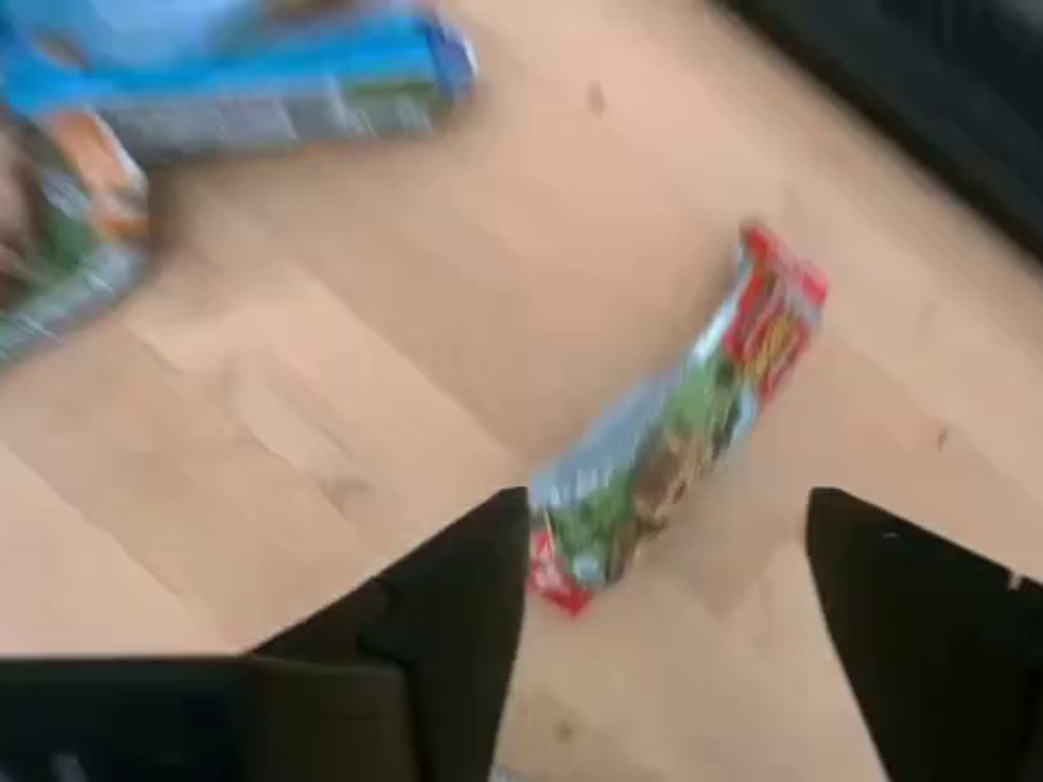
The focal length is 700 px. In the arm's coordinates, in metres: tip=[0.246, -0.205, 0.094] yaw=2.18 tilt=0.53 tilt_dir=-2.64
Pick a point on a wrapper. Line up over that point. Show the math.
Wrapper: at (607, 492)
Going straight down, the gripper lands at: (622, 515)
Offset right in the image: about -0.004 m
Offset up in the image: about 0.006 m
Image right, in the arm's axes = (cos(yaw), sin(yaw)) = (cos(2.18), sin(2.18)) = (-0.572, 0.820)
Image up, in the arm's axes = (-sin(yaw), cos(yaw)) = (-0.820, -0.572)
Move = offset right * image right + offset up * image up = -0.004 * (-0.572, 0.820) + 0.006 * (-0.820, -0.572) = (-0.003, -0.007) m
Goal = tip + move = (0.246, -0.205) + (-0.003, -0.007) = (0.243, -0.212) m
Length of the move = sqrt((-0.003)^2 + (-0.007)^2) = 0.008 m
Lined up to begin with (within 0.02 m)? 0.008 < 0.02, so yes
